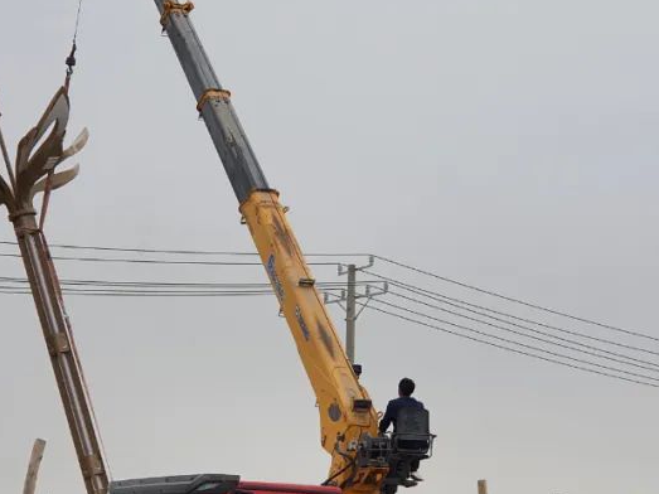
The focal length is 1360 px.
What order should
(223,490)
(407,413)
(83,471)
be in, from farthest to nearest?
(83,471) > (407,413) > (223,490)

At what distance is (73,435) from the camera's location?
24.3 m

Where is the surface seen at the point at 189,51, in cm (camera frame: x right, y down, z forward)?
(-257, -361, 2488)

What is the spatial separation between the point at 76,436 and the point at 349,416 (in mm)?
6787

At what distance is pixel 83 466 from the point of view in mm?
24044

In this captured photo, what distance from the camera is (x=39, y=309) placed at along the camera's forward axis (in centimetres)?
2534

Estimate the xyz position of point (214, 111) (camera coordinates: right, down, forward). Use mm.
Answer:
(-2008, -2374, 23710)

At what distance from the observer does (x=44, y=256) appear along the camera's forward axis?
84.1ft

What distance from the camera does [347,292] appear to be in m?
41.8

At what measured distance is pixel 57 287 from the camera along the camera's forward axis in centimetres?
2551

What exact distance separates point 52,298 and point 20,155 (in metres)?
2.84

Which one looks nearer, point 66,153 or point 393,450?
point 393,450

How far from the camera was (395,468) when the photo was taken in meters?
19.1

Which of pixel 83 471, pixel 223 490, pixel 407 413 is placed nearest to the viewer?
pixel 223 490

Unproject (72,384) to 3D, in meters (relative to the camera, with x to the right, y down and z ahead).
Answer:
(-4.75, 2.55, 24.88)

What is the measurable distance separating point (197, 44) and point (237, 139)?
2779 millimetres

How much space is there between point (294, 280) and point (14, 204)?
7.33 m

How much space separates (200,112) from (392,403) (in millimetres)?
7500

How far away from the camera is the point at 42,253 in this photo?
25655 mm

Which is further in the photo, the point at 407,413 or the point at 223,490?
the point at 407,413

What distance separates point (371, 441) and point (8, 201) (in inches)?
405

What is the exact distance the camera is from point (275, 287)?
2167cm

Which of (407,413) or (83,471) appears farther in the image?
(83,471)
